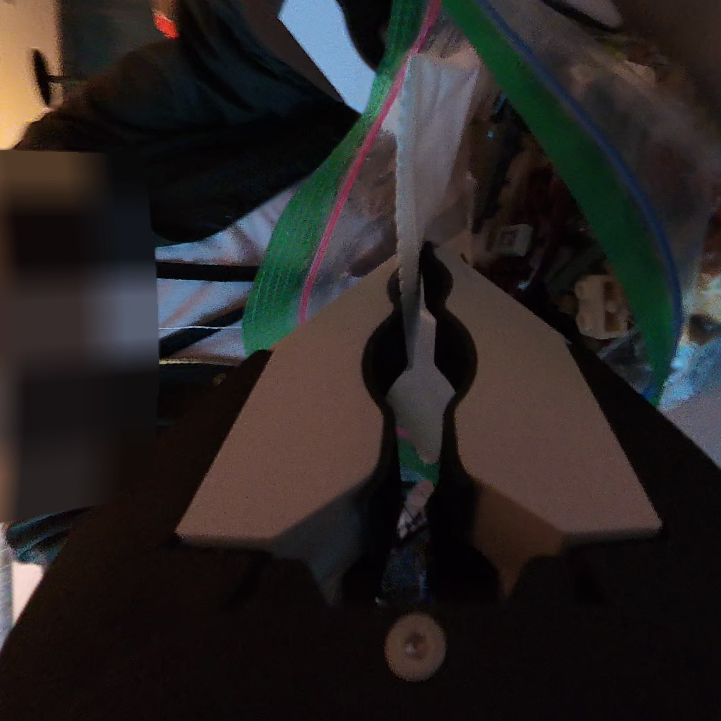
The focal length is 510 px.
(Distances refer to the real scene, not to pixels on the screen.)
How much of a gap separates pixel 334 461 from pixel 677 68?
13.2cm

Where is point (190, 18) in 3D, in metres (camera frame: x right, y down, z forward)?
(-0.124, -0.255, 0.362)

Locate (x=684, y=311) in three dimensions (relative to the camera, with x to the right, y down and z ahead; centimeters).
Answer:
(7.1, -1.1, 10.2)

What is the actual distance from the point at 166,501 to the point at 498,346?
0.193ft

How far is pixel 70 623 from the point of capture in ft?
0.212

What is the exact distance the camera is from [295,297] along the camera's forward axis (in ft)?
0.542

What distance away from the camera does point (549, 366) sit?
8.8 cm

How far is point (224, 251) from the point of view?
440 millimetres

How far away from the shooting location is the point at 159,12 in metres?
3.171

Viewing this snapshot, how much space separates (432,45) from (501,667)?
0.140 m

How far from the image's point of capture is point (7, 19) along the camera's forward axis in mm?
5001

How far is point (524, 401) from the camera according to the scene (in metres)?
0.083

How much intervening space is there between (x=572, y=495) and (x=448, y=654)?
1.08 inches

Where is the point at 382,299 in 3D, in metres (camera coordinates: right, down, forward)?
(0.005, -0.014, 0.109)

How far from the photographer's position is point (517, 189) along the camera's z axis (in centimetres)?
12.5

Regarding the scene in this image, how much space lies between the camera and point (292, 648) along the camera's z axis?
0.056 m

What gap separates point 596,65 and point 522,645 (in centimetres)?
11.5
